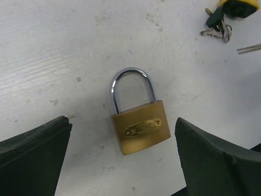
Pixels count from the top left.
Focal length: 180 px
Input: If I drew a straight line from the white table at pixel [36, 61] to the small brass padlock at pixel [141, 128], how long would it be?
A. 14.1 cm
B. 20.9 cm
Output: A. 14.1 cm
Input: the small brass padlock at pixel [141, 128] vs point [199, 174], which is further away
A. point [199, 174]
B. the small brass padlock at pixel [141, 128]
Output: B. the small brass padlock at pixel [141, 128]
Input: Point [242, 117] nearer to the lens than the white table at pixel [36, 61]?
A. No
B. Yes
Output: A. No
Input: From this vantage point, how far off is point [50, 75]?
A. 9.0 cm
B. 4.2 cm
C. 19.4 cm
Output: C. 19.4 cm
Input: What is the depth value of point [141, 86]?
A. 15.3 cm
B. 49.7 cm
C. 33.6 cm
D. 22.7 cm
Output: D. 22.7 cm
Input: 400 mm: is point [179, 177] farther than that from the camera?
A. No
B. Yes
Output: A. No
